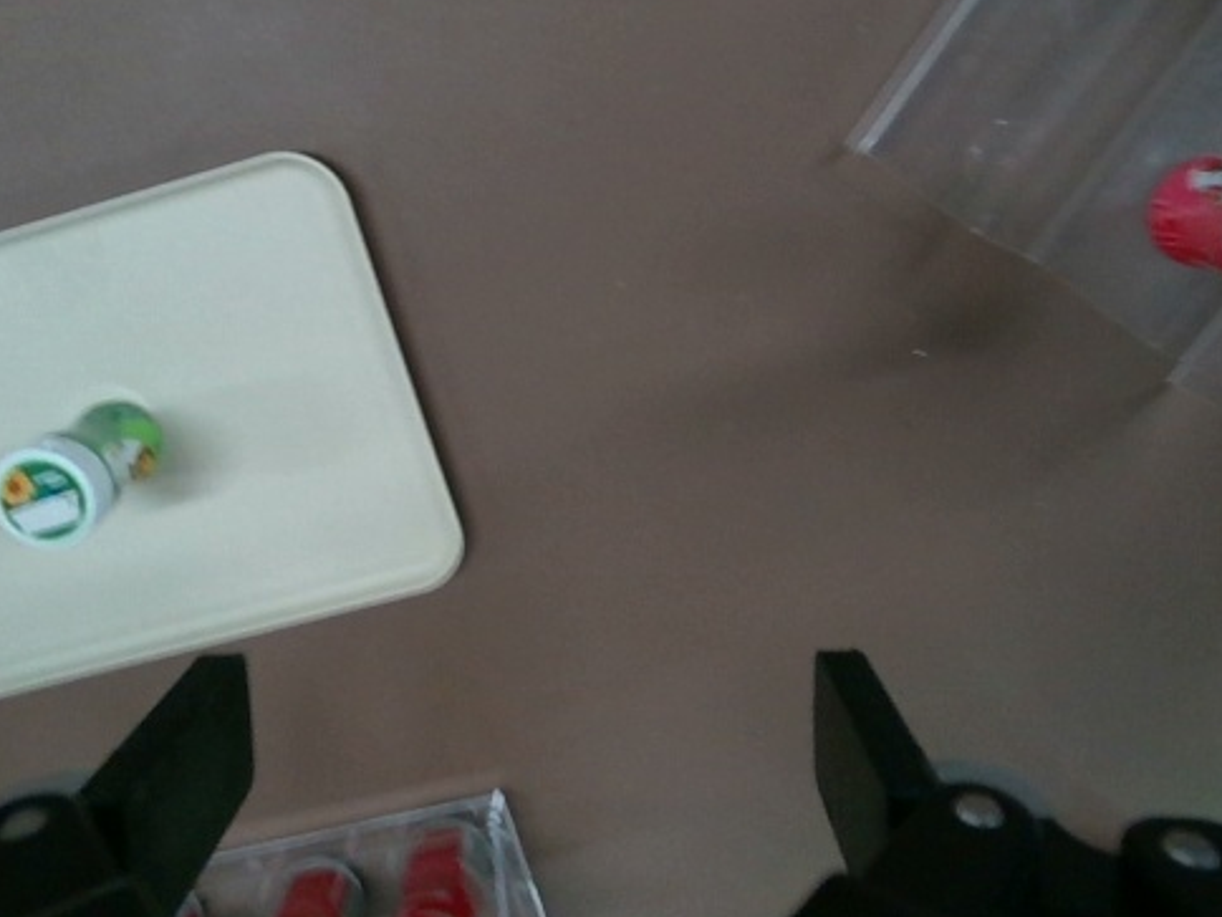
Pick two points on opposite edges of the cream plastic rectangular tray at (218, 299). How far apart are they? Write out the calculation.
Physical size ≈ 27.0 cm
Edge pixels: (37, 227), (161, 654)
Apparent size = √((161 - 37)² + (654 - 227)²) = 445 px
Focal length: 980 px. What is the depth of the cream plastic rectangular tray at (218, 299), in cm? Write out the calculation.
Depth = focal length × physical size / apparent size = 980 × 27.0 / 445 = 59.5 cm
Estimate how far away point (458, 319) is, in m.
0.552
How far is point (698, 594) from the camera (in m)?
0.592
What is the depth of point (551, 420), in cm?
56.6
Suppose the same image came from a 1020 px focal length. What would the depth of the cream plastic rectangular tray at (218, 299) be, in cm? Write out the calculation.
Depth = focal length × physical size / apparent size = 1020 × 27.0 / 445 = 61.9 cm
